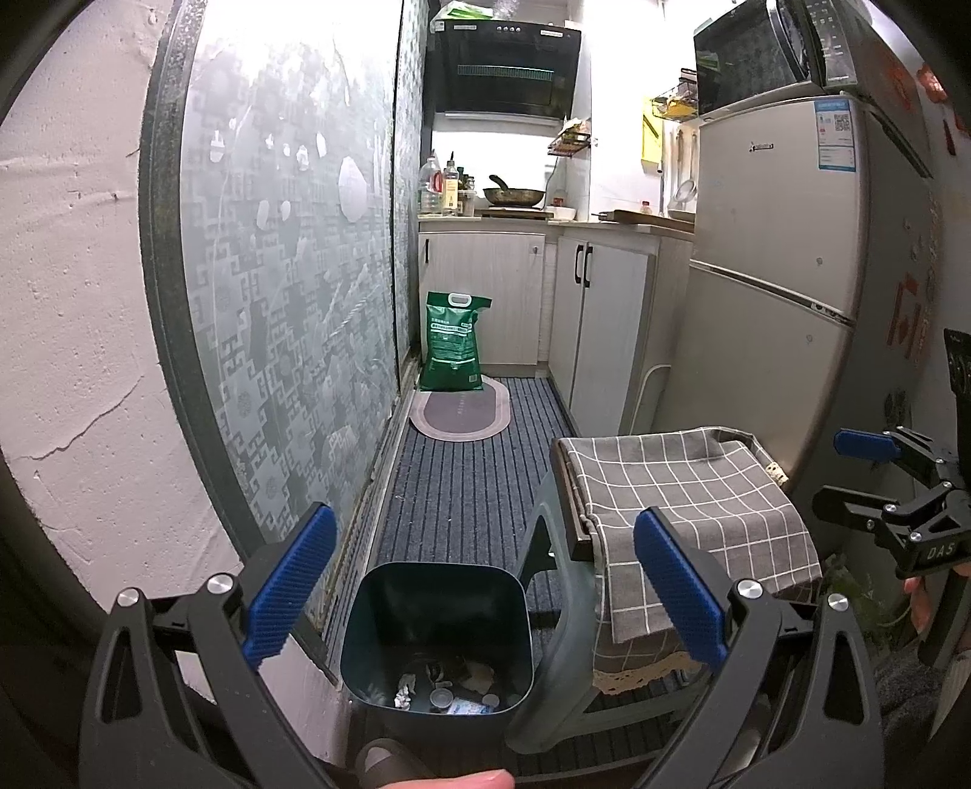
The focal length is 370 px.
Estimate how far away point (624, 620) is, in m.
0.254
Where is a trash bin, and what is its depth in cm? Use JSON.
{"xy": [436, 653], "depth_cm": 56.4}
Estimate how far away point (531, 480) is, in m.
1.097
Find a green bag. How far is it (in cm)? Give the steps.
Location: (449, 365)
Edge pixels: (452, 390), (459, 294)
Apparent size = √((459 − 452)² + (390 − 294)²) = 96 px
Actual size ≈ 41.8 cm
Distance from the camera = focal length × actual size / apparent size = 370 × 41.8 / 96 = 161.1 cm
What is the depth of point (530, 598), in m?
0.727
